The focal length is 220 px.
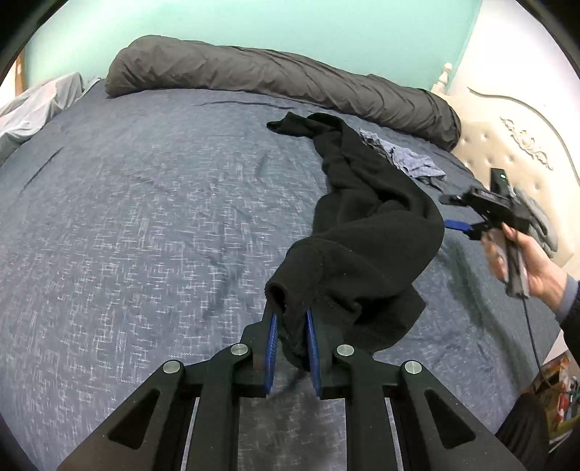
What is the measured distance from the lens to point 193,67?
552 millimetres

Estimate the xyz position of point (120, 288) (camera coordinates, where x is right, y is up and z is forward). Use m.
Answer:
(-0.185, -0.043, 0.191)

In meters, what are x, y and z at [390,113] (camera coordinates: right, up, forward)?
(0.458, 0.620, 0.820)

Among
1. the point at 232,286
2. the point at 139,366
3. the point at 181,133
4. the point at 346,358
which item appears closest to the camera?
the point at 346,358

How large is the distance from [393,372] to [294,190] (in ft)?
1.118

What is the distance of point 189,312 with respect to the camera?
0.207 m

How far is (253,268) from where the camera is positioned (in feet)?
0.853

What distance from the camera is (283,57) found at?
2.243ft

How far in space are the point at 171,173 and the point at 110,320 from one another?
0.252 meters

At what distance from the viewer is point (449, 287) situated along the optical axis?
1.128 ft

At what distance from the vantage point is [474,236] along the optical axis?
32.5 centimetres

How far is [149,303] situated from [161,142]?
1.164ft

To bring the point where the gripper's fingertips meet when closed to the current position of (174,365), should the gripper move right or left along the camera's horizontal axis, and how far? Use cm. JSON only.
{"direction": "left", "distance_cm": 4.0}

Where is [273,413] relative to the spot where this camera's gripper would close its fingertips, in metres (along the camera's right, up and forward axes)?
(-0.016, -0.119, 0.036)

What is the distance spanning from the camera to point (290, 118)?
50.2cm

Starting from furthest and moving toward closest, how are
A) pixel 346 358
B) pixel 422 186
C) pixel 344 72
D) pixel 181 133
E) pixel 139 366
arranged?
pixel 344 72 → pixel 422 186 → pixel 181 133 → pixel 139 366 → pixel 346 358

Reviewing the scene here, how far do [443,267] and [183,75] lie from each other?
0.979 m

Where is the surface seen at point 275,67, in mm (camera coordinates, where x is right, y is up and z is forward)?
(-58, 702, 659)

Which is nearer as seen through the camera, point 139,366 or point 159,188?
point 139,366

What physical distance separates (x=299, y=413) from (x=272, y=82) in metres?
0.935

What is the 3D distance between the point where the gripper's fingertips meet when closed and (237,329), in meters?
0.110

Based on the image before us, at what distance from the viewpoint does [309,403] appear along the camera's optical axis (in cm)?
18.0

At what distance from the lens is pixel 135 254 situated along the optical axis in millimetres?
219

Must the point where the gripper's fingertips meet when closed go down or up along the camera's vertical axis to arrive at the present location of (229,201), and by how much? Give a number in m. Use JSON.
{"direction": "up", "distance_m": 0.102}

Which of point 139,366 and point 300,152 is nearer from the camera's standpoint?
point 139,366

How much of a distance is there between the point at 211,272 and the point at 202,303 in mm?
38

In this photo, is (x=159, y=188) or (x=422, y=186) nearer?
(x=159, y=188)
